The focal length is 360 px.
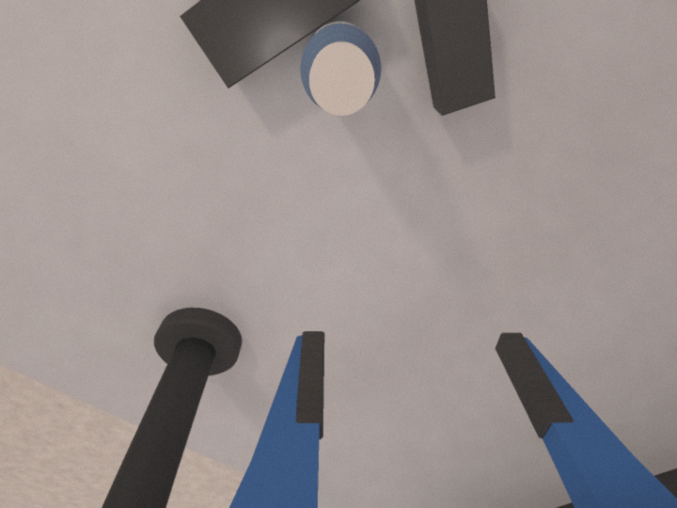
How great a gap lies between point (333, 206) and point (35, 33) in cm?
23.9

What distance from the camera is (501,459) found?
0.56 m

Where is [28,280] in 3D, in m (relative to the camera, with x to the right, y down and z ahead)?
(-0.308, 0.027, 0.361)

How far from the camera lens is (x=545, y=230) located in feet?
1.10

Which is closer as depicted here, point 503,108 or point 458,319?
point 503,108

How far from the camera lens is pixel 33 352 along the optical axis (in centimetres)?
41.9

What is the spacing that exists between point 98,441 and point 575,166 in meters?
2.62

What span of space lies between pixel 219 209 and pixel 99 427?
7.505 ft

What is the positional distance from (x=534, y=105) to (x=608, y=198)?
116 millimetres

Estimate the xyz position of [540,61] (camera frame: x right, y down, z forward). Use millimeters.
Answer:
(143, -136, 257)

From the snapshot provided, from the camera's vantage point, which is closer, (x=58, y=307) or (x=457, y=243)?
(x=457, y=243)

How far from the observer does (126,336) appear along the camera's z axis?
1.331 ft

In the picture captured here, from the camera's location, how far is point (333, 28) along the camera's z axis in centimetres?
17.9

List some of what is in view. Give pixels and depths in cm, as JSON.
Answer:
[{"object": "bottle", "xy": [340, 68], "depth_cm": 16.3}, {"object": "block", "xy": [456, 53], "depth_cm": 22.7}]

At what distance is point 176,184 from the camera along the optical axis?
0.31 m

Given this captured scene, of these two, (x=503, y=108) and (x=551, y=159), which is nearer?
(x=503, y=108)

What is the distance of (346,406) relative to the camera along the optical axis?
0.48 metres

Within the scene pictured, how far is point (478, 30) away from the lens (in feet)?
0.72
